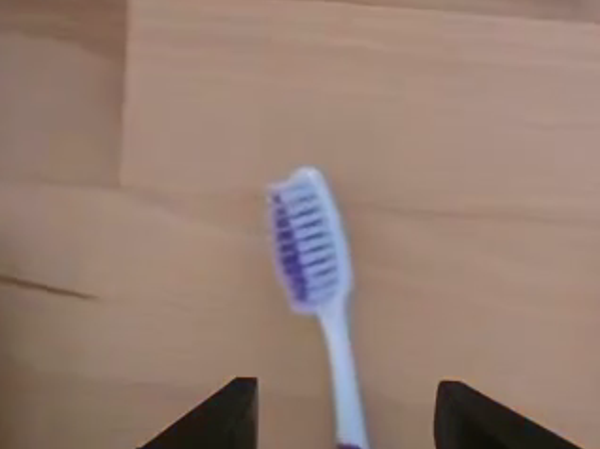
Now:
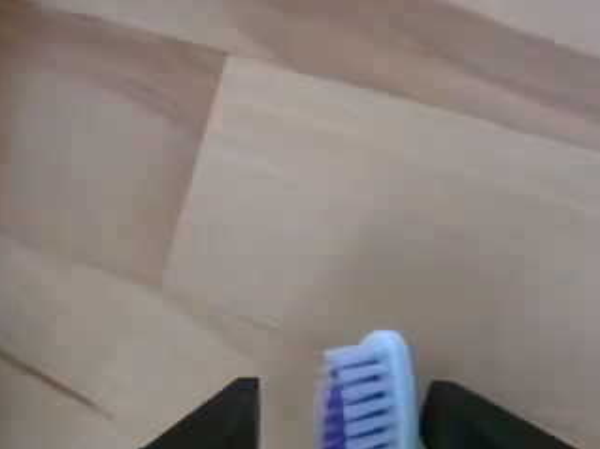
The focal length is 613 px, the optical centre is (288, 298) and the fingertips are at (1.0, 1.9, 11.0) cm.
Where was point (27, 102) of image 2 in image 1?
out of view
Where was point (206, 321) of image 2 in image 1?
[165, 204]
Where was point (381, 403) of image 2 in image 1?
[313, 216]
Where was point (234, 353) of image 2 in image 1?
[195, 222]
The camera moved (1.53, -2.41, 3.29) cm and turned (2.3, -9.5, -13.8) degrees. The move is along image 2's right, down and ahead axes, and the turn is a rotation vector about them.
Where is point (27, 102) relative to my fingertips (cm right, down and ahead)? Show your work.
In image 1: out of view, so can't triangulate
Depth ≈ 11.9 cm
Right of the camera = (x − centre x) × depth / focal length = (27 − 288) × 11.9 / 613 = -5.1 cm
Down from the camera = (y − centre y) × depth / focal length = (102 − 298) × 11.9 / 613 = -3.8 cm
Offset = (right, down, depth) − fingertips = (-5.1, -3.8, 11.9) − (1.0, 1.9, 11.0) = (-6.1, -5.7, 0.9) cm
Would closing now pinch that exact spot? no
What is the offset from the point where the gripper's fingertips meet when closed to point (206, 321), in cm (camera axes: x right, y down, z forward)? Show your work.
In image 1: (165, 204)
Lens distortion: small
Without the rotation = (165, 204) rotated by (-2.3, 9.5, 13.8) degrees = (290, 216)
Shift in y = 216 − 321 = -105 px
Pixels from centre = 216 − 298 = -82 px
Depth = (focal length × move down − pixels from centre × move ahead) / shift = (613 × (-2.41) − (-82) × 3.29) / (-105) = (-1477.33 − (-269.78)) / (-105) = -1207.55 / (-105) = 11.5 cm
Right of the camera = (x − centre x) × depth / focal length = (206 − 288) × 11.5 / 613 = -1.5 cm
Down from the camera = (y − centre y) × depth / focal length = (321 − 298) × 11.5 / 613 = 0.4 cm
Offset = (right, down, depth) − fingertips = (-1.5, 0.4, 11.5) − (1.0, 1.9, 11.0) = (-2.5, -1.5, 0.5) cm
Would closing now pinch that exact spot? maybe
